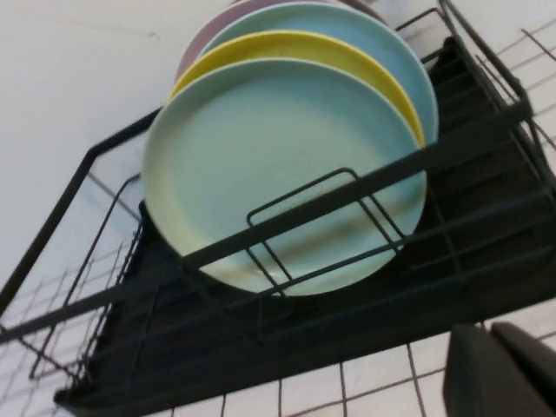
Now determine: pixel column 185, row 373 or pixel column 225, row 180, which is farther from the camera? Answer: pixel column 185, row 373
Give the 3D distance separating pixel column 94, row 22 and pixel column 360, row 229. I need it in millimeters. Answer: 354
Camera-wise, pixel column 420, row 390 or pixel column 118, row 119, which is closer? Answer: pixel column 420, row 390
